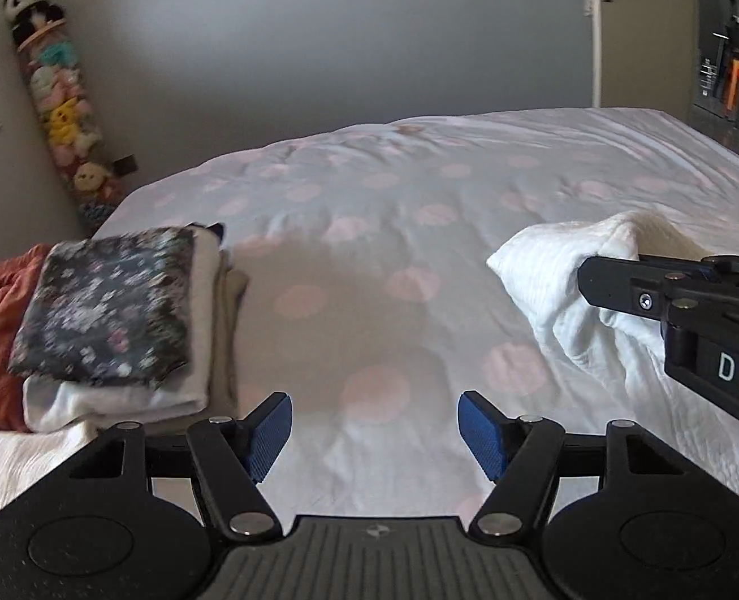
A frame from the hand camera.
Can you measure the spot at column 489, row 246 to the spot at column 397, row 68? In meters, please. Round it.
Approximately 1.40 m

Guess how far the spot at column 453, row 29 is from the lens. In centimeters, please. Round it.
Approximately 153 cm

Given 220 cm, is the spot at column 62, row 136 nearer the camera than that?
Yes

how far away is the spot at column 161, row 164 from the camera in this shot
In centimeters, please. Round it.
Approximately 183 cm

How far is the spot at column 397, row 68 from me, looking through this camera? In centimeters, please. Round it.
Approximately 164 cm

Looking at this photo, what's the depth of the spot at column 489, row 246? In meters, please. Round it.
Approximately 0.60 m

